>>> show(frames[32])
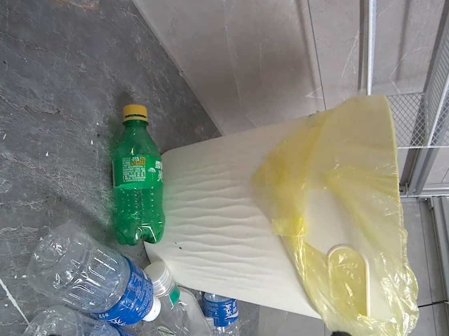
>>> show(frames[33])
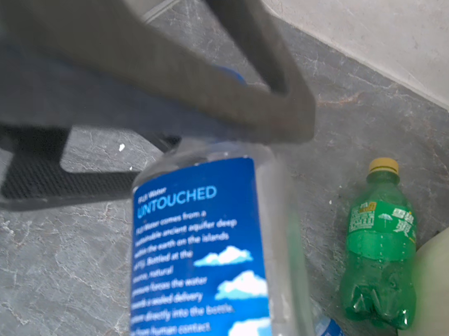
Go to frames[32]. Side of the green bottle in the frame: left.
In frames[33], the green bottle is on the right.
